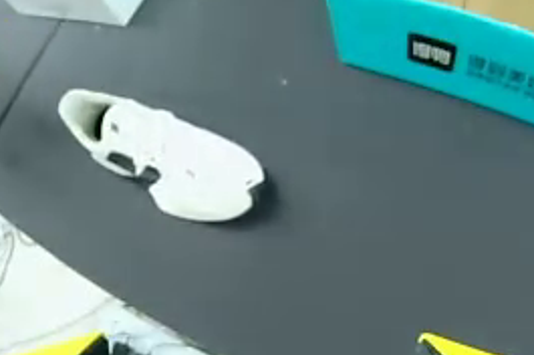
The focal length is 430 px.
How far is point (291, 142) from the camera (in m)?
0.538
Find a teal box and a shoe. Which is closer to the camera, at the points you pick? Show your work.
Teal box: at (438, 47), depth ≈ 42.5 cm
Shoe: at (202, 178), depth ≈ 47.7 cm
Depths: 42.5 < 47.7
Closer to the camera: teal box
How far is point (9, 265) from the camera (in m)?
1.552
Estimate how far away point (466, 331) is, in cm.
41.5
